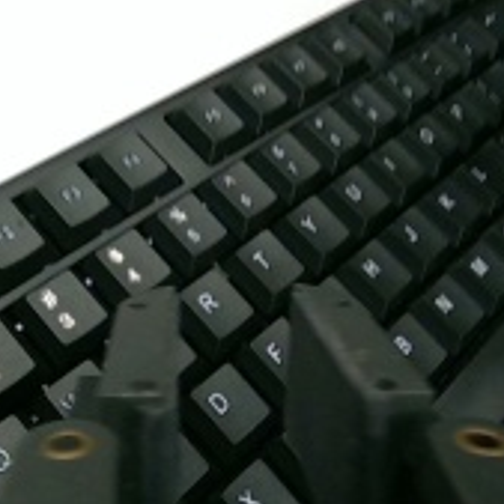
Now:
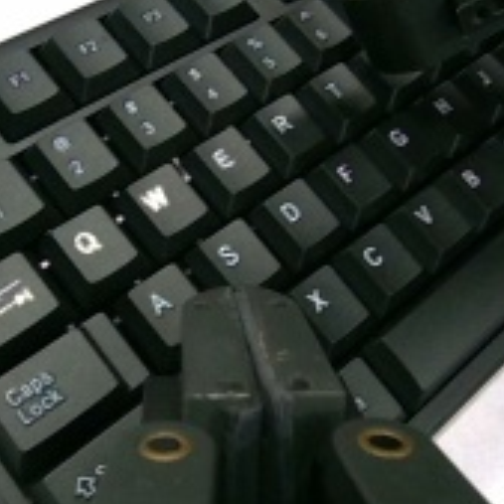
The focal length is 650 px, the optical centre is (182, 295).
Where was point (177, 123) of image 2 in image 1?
[98, 313]
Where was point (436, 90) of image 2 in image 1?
[363, 252]
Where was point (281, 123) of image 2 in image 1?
[207, 302]
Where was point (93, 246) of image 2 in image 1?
[7, 462]
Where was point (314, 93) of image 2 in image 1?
[241, 265]
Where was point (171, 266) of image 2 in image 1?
hidden
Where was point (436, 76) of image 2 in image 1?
[363, 233]
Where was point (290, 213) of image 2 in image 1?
[219, 403]
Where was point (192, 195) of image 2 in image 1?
hidden
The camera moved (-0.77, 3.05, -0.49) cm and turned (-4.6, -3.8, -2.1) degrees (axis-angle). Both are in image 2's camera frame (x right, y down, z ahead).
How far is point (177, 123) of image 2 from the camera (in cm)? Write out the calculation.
Match in image 1: (98, 313)
Lens distortion: small
Without the rotation = (98, 313) rotated by (4.6, 3.8, 2.1) degrees = (142, 259)
Shift in y = 259 - 123 = 136 px
Pixels from centre = 259 - 295 = -36 px
Depth = (focal length · move down - pixels from centre · move ahead) / shift = (650 · 3.05 - (-36) · (-0.49)) / 136 = (1982.5 - 17.64) / 136 = 1964.86 / 136 = 14.4 cm
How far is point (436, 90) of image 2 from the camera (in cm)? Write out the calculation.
Match in image 1: (363, 252)
Lens distortion: small
Without the rotation = (363, 252) rotated by (4.6, 3.8, 2.1) degrees = (415, 205)
Shift in y = 205 - 90 = 115 px
Pixels from centre = 205 - 295 = -90 px
Depth = (focal length · move down - pixels from centre · move ahead) / shift = (650 · 3.05 - (-90) · (-0.49)) / 115 = (1982.5 - 44.1) / 115 = 1938.4 / 115 = 16.9 cm
